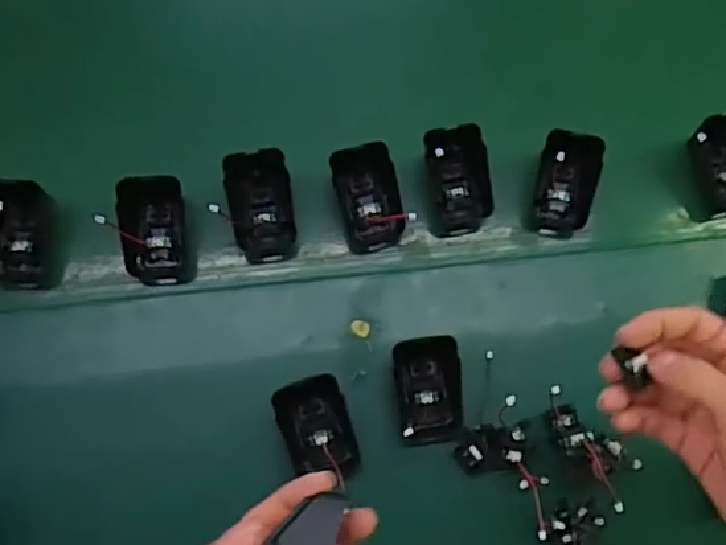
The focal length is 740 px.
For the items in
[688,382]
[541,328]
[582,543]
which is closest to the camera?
[688,382]

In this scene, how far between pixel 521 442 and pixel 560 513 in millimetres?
52

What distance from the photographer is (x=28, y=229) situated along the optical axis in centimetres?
53.4

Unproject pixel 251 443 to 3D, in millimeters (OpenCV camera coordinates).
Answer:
(-76, 118, 514)

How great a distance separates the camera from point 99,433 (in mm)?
515

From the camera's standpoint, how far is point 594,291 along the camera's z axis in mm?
535

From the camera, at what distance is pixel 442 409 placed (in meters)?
0.509

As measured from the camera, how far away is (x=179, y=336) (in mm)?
527

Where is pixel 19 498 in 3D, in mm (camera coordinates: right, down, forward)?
(-225, 148, 497)

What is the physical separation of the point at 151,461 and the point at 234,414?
64 mm

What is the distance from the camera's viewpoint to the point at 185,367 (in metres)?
0.524

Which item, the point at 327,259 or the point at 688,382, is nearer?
the point at 688,382

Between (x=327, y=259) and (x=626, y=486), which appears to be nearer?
(x=626, y=486)

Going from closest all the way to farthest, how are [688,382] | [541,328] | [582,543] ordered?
[688,382] < [582,543] < [541,328]

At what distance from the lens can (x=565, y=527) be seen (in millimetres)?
482

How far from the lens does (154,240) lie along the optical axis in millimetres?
536

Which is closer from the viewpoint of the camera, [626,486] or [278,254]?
[626,486]

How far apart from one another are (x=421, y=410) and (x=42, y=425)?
0.254 metres

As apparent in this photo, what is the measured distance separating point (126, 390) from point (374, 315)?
0.588 ft

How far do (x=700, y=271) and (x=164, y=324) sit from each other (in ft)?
1.280

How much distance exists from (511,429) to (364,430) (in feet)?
0.329

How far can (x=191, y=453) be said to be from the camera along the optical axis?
1.695ft

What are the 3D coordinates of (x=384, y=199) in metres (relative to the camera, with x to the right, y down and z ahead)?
(0.016, -0.054, 0.551)
